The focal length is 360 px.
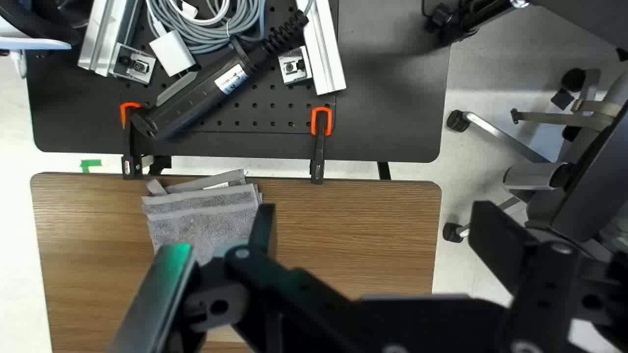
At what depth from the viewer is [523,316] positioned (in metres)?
0.08

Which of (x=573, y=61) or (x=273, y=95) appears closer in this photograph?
(x=273, y=95)

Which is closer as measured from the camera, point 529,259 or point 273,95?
point 529,259

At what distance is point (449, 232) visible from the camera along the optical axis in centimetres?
139.3

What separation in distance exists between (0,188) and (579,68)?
2142 millimetres

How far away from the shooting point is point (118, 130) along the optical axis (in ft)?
1.73

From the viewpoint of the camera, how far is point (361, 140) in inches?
20.61

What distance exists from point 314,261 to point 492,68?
109.6 cm

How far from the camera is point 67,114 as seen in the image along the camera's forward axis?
20.58 inches

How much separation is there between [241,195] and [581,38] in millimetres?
1367

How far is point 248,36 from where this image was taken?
19.30 inches

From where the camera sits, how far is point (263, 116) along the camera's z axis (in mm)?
515

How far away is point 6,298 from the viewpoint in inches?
55.56

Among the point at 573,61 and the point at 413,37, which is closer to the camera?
the point at 413,37

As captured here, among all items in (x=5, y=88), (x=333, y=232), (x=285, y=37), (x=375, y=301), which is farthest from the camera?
(x=5, y=88)

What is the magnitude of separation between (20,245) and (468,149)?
1.73m

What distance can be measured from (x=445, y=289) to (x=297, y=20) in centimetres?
131.6

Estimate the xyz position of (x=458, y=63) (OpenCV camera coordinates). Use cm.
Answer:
(51.1, -41.3, 128.8)

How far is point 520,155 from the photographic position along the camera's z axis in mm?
1348

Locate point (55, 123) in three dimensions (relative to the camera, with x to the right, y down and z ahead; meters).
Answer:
(-0.381, -0.079, 0.526)

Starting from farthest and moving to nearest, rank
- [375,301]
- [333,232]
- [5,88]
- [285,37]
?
1. [5,88]
2. [333,232]
3. [285,37]
4. [375,301]

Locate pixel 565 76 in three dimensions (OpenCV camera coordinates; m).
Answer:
(0.885, -0.362, 1.276)

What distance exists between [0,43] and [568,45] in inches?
60.68
